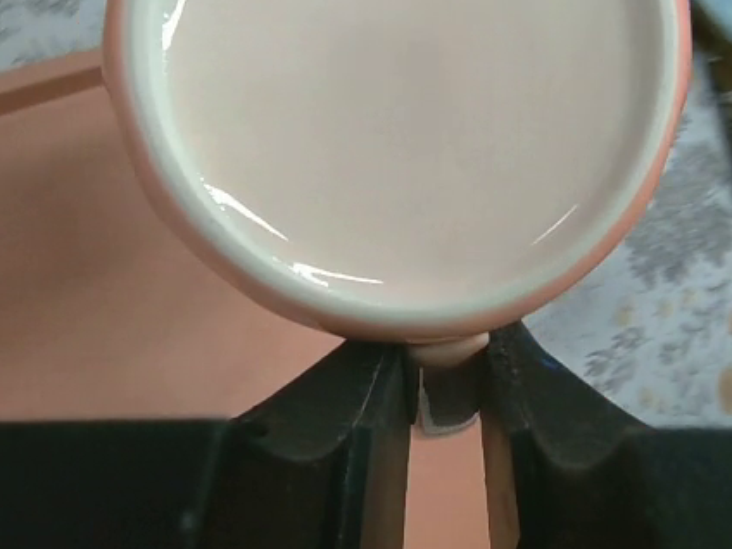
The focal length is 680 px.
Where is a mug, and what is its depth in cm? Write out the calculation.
Position in the image: (406, 63)
Edges: (109, 84), (686, 84)
Size in the image = 686 - 109 = 577 px
Real size ≈ 7.6 cm
Depth = focal length * real size / size in the image = 680 * 7.6 / 577 = 9.0 cm
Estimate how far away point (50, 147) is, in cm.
26.4
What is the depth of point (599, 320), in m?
0.454
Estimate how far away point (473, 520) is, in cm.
36.3
